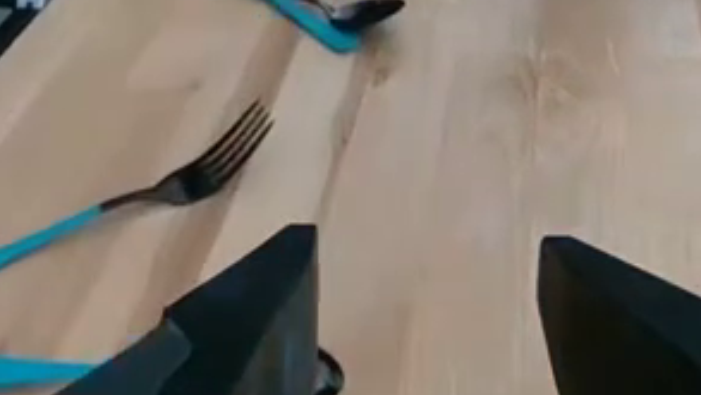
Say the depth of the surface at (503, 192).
Approximately 367 millimetres.

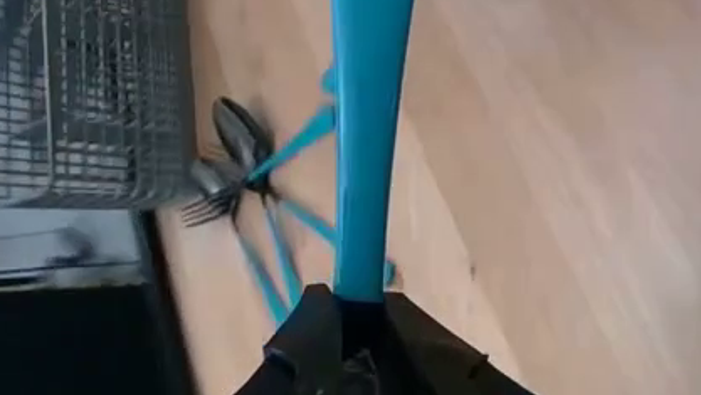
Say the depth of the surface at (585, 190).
Approximately 261 millimetres.

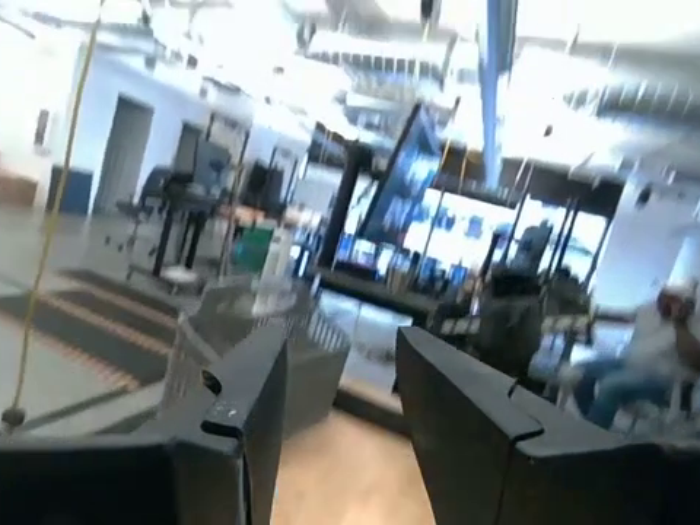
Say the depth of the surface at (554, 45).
Approximately 3820 millimetres.

